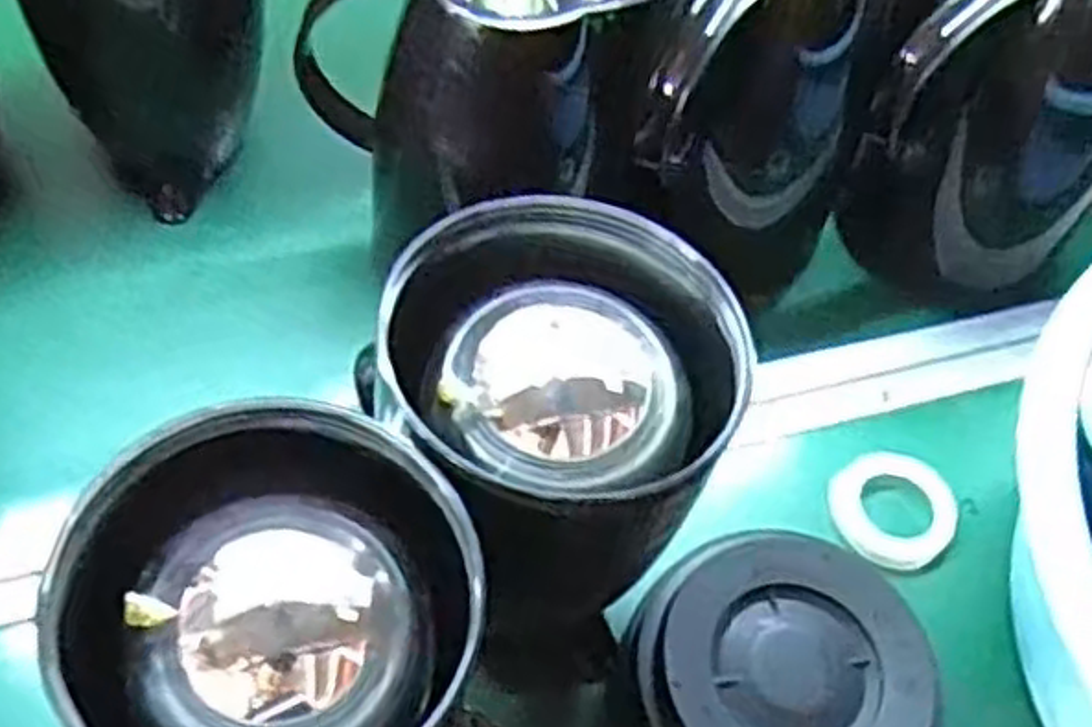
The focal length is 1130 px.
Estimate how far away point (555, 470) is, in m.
0.413
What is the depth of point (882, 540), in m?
0.563
